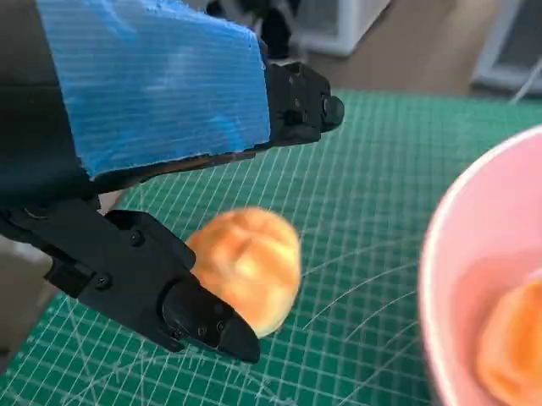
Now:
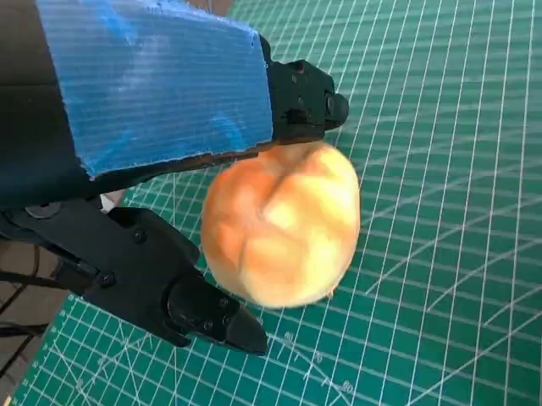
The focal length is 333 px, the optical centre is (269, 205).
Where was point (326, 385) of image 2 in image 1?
[273, 401]
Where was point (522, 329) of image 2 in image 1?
[404, 351]
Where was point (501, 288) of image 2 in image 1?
[392, 323]
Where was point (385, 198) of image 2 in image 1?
[316, 258]
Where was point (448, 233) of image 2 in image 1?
[358, 285]
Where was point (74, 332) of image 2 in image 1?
[32, 374]
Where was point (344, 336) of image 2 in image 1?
[286, 362]
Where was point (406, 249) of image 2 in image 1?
[330, 296]
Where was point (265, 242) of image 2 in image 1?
[235, 287]
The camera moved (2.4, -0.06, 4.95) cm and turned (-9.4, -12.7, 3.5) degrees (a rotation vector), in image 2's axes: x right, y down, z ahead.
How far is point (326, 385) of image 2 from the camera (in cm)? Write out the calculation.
Match in image 1: (273, 401)
Lens distortion: small
Corrected for the turn = (273, 401) rotated by (9.4, 12.7, -3.5) degrees = (355, 335)
Disparity in y = 335 − 385 = -50 px
Pixels from centre = 335 − 205 = 130 px
Depth = (focal length × move down − pixels from centre × move ahead) ÷ disparity = (333 × (-0.06) − 130 × 4.95) ÷ (-50) = (-19.98 − 643.5) ÷ (-50) = -663.48 ÷ (-50) = 13.3 cm
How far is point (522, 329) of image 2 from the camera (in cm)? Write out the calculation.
Match in image 1: (404, 351)
Lens distortion: small
Corrected for the turn = (404, 351) rotated by (9.4, 12.7, -3.5) degrees = (497, 292)
Disparity in y = 292 − 329 = -37 px
Pixels from centre = 292 − 205 = 87 px
Depth = (focal length × move down − pixels from centre × move ahead) ÷ disparity = (333 × (-0.06) − 87 × 4.95) ÷ (-37) = (-19.98 − 430.65) ÷ (-37) = -450.63 ÷ (-37) = 12.2 cm
